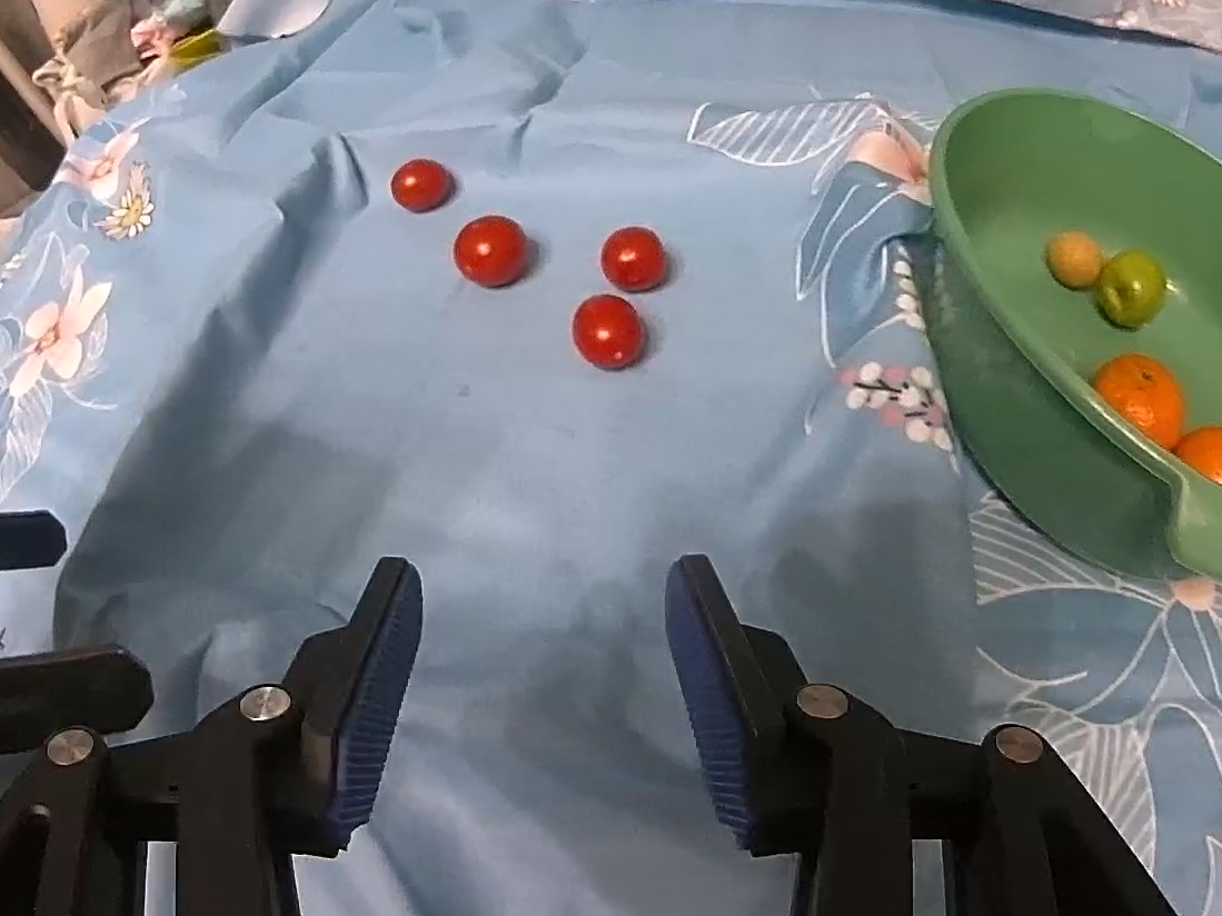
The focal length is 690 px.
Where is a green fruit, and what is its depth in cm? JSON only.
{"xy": [1130, 289], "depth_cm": 20.8}
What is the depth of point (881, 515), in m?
0.173
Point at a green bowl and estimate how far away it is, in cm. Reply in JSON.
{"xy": [1037, 188], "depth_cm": 23.4}
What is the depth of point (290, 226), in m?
0.309
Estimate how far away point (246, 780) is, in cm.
6.1
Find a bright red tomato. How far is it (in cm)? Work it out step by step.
Position in the image: (605, 324)
Edge pixels: (608, 294), (608, 369)
Size in pixels = 369 - 294 = 75 px
Physical size: about 2.8 cm
Distance = focal length * physical size / size in pixels = 690 * 2.8 / 75 = 25.8 cm
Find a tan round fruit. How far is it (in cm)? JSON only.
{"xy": [1074, 258], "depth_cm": 23.0}
